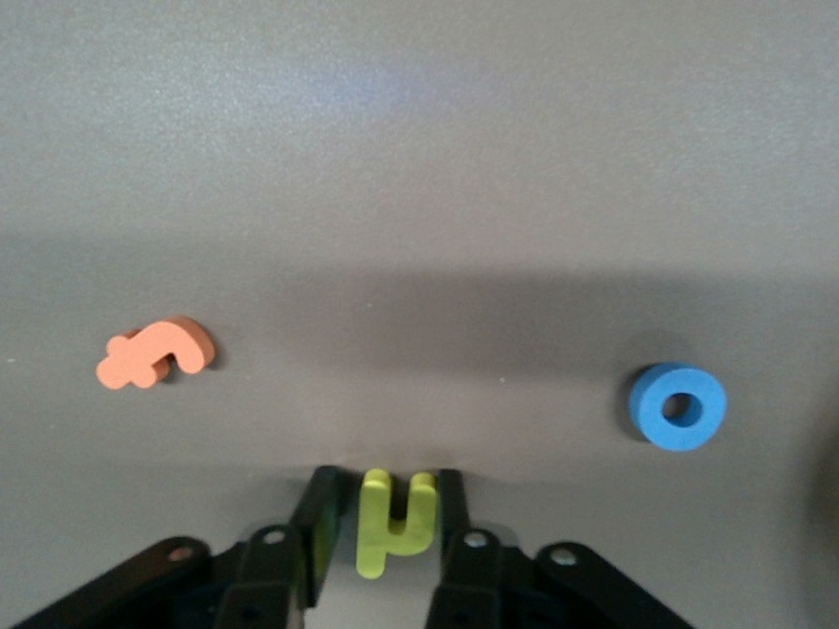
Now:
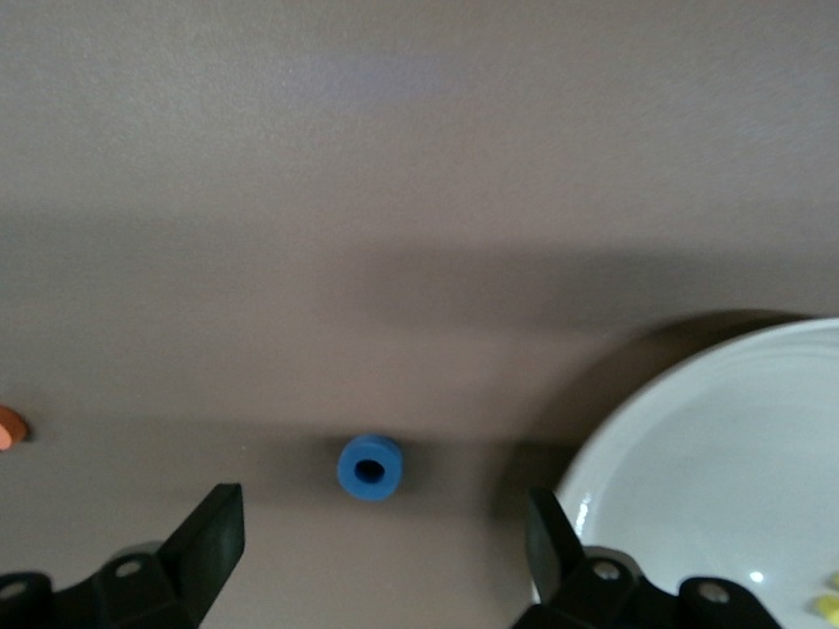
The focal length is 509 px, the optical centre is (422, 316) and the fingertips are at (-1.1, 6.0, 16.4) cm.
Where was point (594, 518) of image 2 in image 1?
out of view
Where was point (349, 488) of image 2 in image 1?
[654, 434]
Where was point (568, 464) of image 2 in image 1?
out of view
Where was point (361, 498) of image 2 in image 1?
[668, 446]
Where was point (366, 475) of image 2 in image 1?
[672, 415]
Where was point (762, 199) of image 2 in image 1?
out of view
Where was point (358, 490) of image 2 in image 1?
[667, 437]
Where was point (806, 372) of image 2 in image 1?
out of view
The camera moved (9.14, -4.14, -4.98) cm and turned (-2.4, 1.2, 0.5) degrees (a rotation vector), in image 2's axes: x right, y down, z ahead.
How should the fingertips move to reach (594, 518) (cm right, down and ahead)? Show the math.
In image 1: out of view, so can't triangulate
Estimated depth ≈ 19.9 cm
Right of the camera = (x - centre x) · depth / focal length = (594 - 422) · 19.9 / 509 = 6.7 cm
Down from the camera = (y - centre y) · depth / focal length = (518 - 316) · 19.9 / 509 = 7.9 cm
From the fingertips = (right, down, depth) - fingertips = (6.7, 7.9, 19.9) - (-1.1, 6.0, 16.4) = (7.8, 1.9, 3.5) cm
Between the fingers? no
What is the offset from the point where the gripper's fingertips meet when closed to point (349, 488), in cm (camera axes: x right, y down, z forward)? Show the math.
In image 1: (654, 434)
Lens distortion: small
Without the rotation = (654, 434) rotated by (2.4, -1.2, -0.5) degrees = (640, 409)
Shift in x = 640 - 349 = 291 px
Pixels from centre = 640 - 422 = 218 px
Depth = (focal length · move right - pixels from centre · move ahead) / shift = (509 · 9.14 - 218 · (-4.98)) / 291 = (4652.26 - (-1085.64)) / 291 = 5737.9 / 291 = 19.7 cm
Right of the camera = (x - centre x) · depth / focal length = (349 - 422) · 19.7 / 509 = -2.8 cm
Down from the camera = (y - centre y) · depth / focal length = (488 - 316) · 19.7 / 509 = 6.7 cm
From the fingertips = (right, down, depth) - fingertips = (-2.8, 6.7, 19.7) - (-1.1, 6.0, 16.4) = (-1.7, 0.7, 3.3) cm
Between the fingers? no
